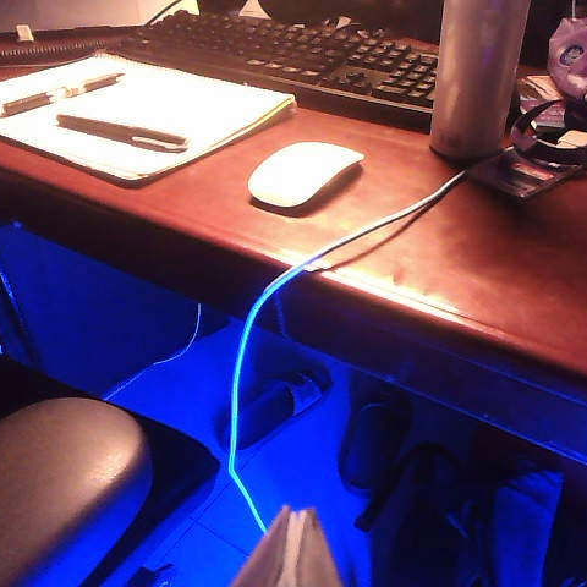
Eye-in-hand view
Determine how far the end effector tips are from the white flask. roughly 43.1 cm
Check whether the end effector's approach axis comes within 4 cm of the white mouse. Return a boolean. false
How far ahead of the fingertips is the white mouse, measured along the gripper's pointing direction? 37.6 cm from the fingertips.
